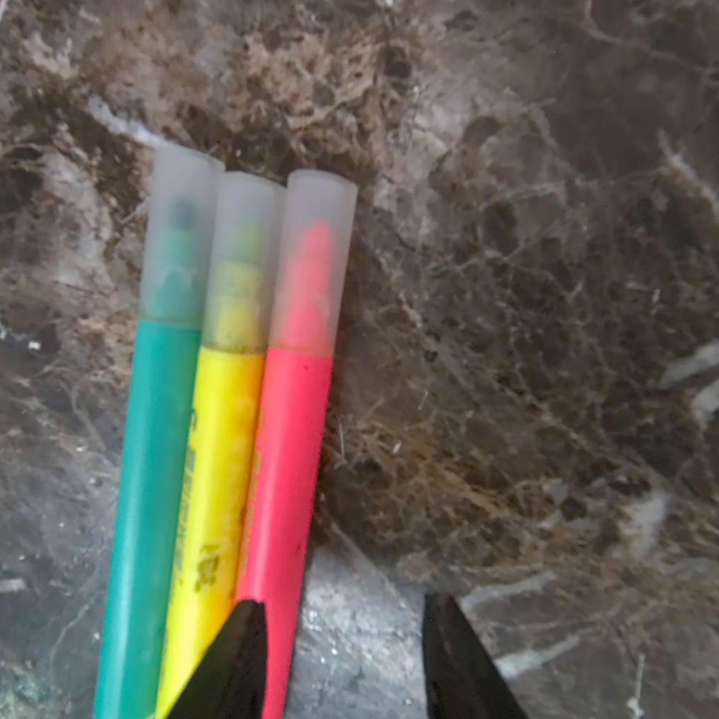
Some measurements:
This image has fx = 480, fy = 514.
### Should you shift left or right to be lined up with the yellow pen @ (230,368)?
Going by the photo, left.

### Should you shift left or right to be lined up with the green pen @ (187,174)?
Going by the photo, left.

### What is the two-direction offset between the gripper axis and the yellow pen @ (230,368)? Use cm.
The alignment correction needed for the yellow pen @ (230,368) in the gripper's frame is 2.6 cm to the left and 3.8 cm up.

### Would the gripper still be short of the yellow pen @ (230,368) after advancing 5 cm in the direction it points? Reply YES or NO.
NO

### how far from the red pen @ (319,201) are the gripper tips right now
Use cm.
The fingertips are 8.1 cm from the red pen @ (319,201).

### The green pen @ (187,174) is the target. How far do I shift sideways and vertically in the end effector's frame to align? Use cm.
The alignment correction needed for the green pen @ (187,174) in the end effector's frame is 3.4 cm to the left and 7.4 cm up.

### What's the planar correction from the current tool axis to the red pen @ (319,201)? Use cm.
In the gripper frame, pointing the fingers straight at the red pen @ (319,201) calls for a shift of 0.6 cm to the left and 7.0 cm up.

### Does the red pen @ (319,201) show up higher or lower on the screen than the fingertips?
The red pen @ (319,201) is higher in the photo.

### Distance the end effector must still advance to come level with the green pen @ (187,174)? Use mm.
44 mm along the approach axis.

